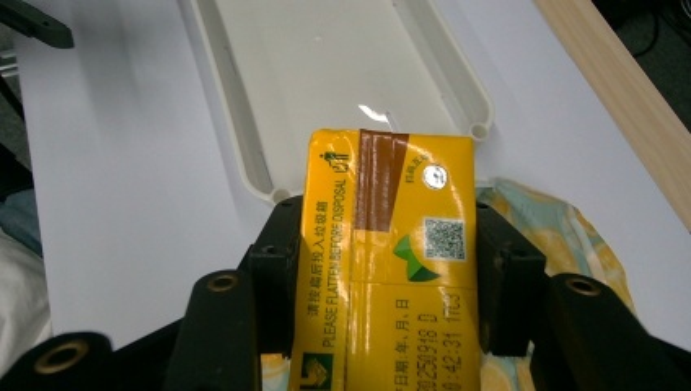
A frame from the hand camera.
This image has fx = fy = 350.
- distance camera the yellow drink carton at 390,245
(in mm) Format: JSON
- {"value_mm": 81}
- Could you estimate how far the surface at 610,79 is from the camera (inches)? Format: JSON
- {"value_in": 13.5}
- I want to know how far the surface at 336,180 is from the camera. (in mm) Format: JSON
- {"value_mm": 85}
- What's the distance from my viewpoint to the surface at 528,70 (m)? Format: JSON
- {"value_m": 0.337}
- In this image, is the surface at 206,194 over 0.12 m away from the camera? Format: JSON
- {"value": true}
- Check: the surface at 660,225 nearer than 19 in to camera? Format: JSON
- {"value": true}
